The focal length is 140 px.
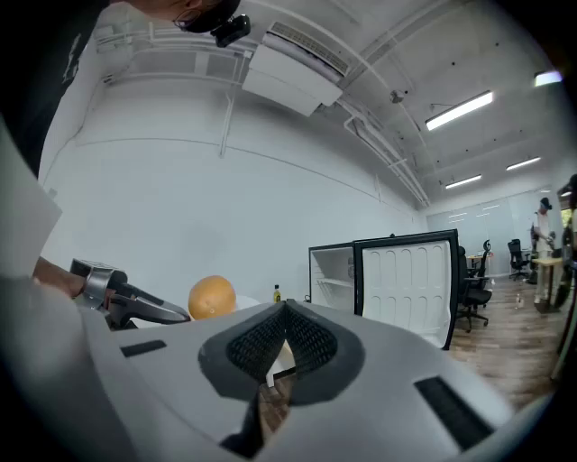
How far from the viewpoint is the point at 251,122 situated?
3.823 feet

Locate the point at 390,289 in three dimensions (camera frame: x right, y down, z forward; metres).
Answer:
(0.381, 0.215, 0.415)

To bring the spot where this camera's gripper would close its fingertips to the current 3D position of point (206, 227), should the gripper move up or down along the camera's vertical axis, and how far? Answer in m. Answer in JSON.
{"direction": "up", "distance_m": 0.078}

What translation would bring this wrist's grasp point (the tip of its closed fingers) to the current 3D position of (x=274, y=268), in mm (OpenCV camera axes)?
(-104, 241, 953)

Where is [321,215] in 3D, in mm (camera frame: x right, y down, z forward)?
(343, -169, 1391)

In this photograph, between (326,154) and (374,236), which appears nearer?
(326,154)

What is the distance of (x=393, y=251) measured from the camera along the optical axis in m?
0.431

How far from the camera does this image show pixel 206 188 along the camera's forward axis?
898mm

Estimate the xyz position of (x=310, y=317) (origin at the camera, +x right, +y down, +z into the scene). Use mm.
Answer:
(15, 58, 83)

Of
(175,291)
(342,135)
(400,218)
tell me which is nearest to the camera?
(175,291)

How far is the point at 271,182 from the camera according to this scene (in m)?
1.173

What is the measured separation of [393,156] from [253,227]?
2.568 meters

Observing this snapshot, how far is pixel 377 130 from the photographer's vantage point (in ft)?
4.595

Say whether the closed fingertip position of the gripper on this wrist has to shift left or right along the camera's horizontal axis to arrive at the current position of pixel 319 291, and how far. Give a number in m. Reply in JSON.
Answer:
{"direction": "right", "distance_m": 0.215}

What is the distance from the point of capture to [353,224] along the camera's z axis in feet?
5.412

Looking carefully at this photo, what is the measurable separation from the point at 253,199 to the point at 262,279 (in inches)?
24.81

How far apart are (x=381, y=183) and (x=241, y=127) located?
263.8cm

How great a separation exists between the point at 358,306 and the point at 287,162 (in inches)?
51.83

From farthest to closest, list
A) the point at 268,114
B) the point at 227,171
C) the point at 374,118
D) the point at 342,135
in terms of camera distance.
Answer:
the point at 342,135
the point at 374,118
the point at 268,114
the point at 227,171

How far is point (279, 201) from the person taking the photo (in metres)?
1.182

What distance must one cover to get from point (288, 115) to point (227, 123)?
854 millimetres

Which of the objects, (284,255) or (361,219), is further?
(361,219)

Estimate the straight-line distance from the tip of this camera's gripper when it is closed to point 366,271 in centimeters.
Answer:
49.4

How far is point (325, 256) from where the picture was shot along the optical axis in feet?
2.987

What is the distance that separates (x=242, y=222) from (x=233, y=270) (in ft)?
1.167

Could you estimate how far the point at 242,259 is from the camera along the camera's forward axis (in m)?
0.951

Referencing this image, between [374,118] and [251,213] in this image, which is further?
[374,118]
